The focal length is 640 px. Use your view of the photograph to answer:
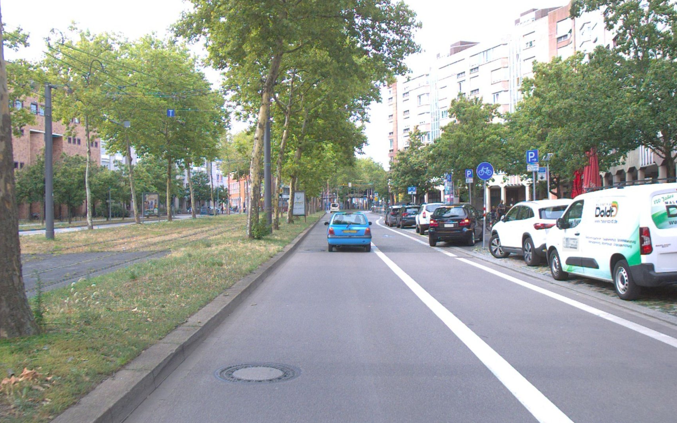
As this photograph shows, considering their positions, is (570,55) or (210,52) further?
(570,55)

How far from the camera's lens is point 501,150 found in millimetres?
41637

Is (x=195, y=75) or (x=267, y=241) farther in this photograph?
(x=195, y=75)

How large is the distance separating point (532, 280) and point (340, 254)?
28.5ft

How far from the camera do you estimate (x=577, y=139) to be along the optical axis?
21513mm

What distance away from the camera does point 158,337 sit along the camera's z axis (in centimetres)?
646

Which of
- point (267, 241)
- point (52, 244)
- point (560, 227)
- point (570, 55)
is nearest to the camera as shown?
point (560, 227)

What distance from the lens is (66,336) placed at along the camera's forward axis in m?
6.04

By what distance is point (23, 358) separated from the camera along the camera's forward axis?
209 inches

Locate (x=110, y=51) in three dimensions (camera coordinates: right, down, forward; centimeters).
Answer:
(-1499, -1001, 4186)

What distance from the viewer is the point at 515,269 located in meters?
16.1

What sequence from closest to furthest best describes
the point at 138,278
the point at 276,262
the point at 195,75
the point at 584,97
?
the point at 138,278, the point at 276,262, the point at 584,97, the point at 195,75

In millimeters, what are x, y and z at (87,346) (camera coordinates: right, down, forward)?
(-2300, 1177, 5877)

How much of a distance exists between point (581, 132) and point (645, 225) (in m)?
12.7

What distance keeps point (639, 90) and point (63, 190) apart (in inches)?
2178

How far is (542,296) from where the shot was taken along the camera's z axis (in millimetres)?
11020

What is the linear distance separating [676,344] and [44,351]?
6.51 metres

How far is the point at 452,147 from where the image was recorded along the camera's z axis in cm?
3665

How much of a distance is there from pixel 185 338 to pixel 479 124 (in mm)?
37305

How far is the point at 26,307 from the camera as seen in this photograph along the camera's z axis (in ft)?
19.3

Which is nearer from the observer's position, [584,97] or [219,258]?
[219,258]

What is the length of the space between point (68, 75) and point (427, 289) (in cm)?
3232

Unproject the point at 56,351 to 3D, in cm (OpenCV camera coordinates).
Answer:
(-246, 116, 559)
